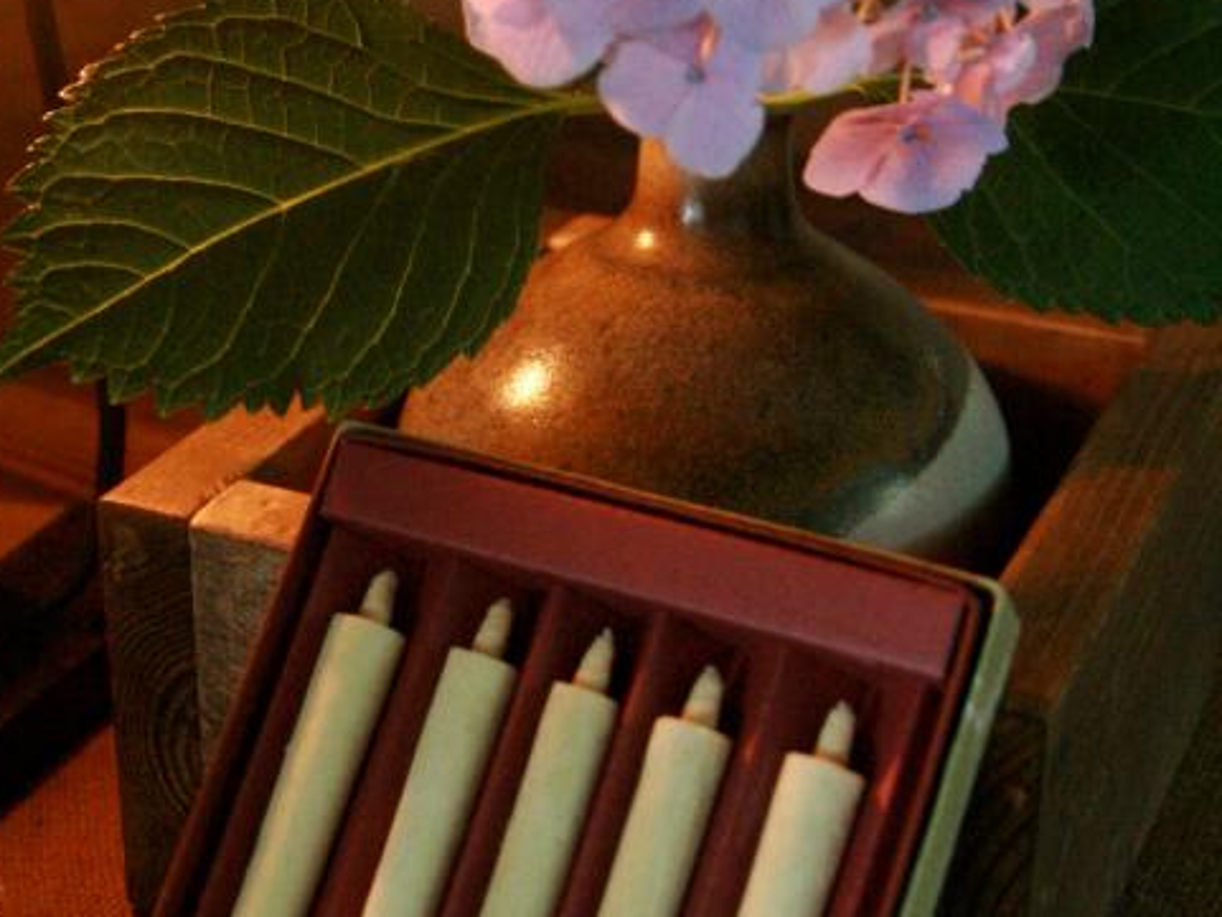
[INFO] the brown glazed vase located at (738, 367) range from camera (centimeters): 69
